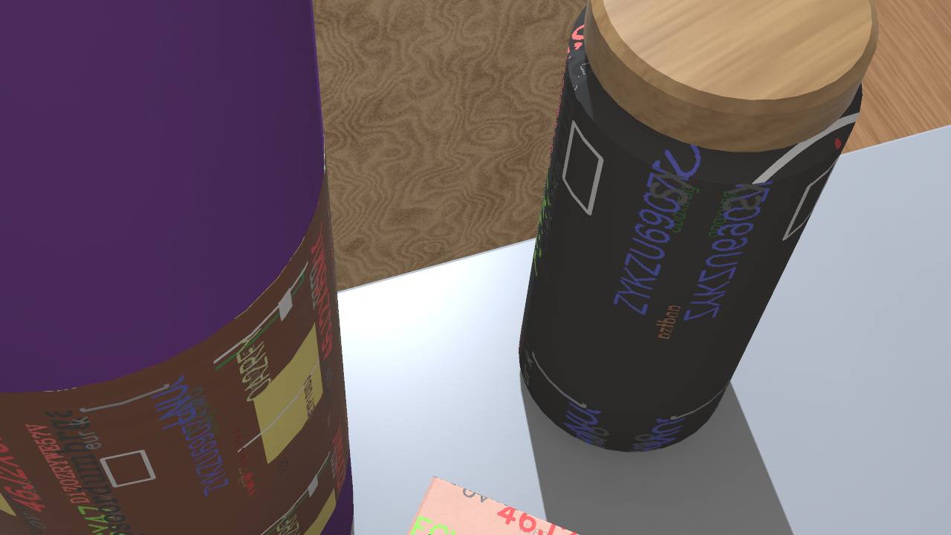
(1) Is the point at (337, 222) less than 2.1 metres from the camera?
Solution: yes
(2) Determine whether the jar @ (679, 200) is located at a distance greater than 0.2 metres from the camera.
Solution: yes
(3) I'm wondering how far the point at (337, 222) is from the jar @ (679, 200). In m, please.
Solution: approx. 0.736 metres
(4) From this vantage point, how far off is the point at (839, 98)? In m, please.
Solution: approx. 0.230 metres
